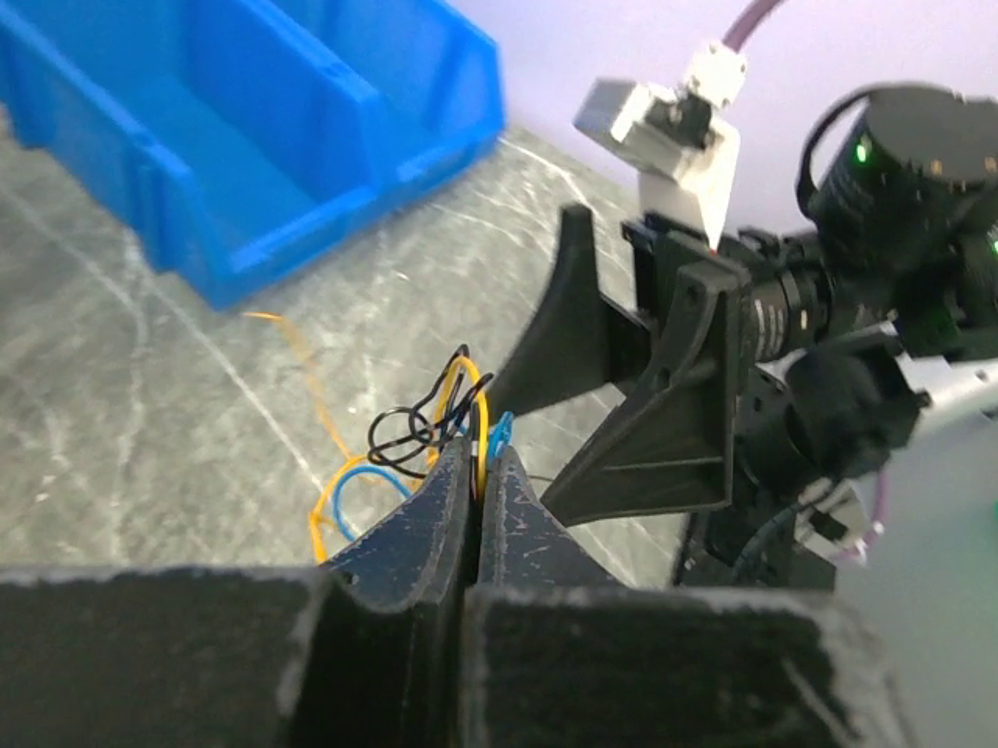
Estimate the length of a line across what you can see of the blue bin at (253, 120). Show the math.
Real size ~ 32.1 cm
Opposite edges: (52, 154), (484, 154)
Size in pixels = 484 - 52 = 432 px
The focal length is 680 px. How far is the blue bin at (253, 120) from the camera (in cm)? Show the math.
Depth = focal length * real size / size in pixels = 680 * 32.1 / 432 = 50.5 cm
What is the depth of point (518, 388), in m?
0.352
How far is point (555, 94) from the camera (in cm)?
69.9
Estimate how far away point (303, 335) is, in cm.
47.3
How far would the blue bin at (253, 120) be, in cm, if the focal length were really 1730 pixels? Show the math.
Depth = focal length * real size / size in pixels = 1730 * 32.1 / 432 = 128.5 cm
